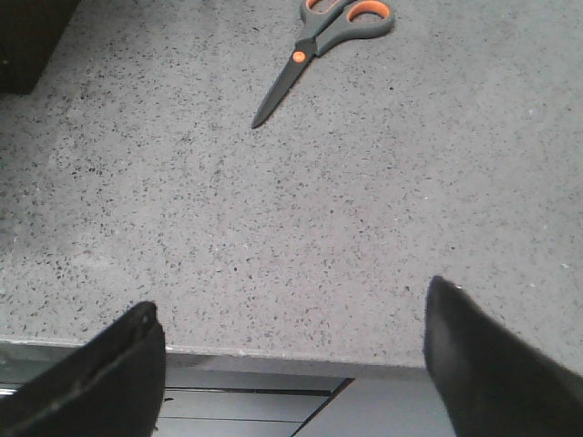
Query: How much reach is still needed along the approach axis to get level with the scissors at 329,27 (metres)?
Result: 0.322 metres from the fingertips.
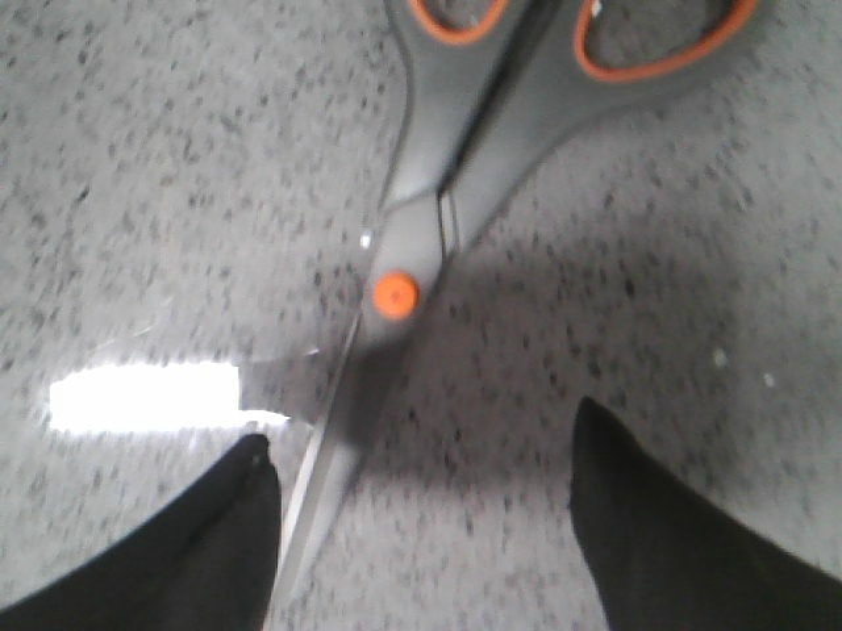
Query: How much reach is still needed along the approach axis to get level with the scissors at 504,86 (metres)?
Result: 0.056 metres from the fingertips.
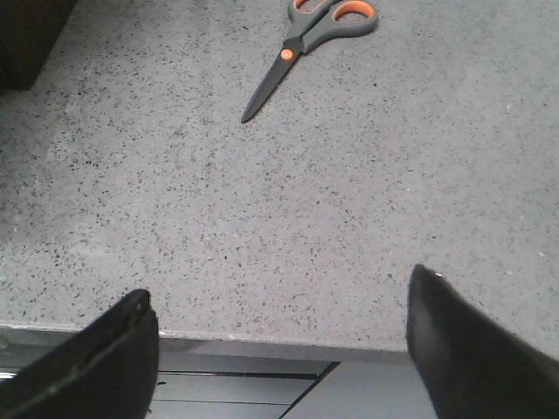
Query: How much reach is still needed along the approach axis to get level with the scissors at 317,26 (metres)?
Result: 0.322 metres from the fingertips.
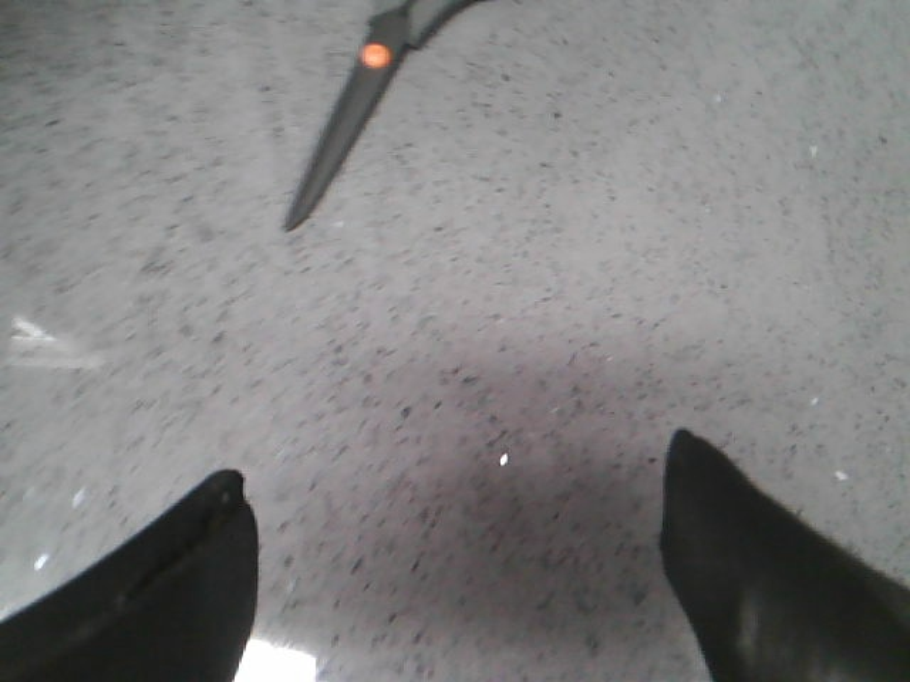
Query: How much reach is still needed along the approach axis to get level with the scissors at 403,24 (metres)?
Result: 0.227 metres from the fingertips.
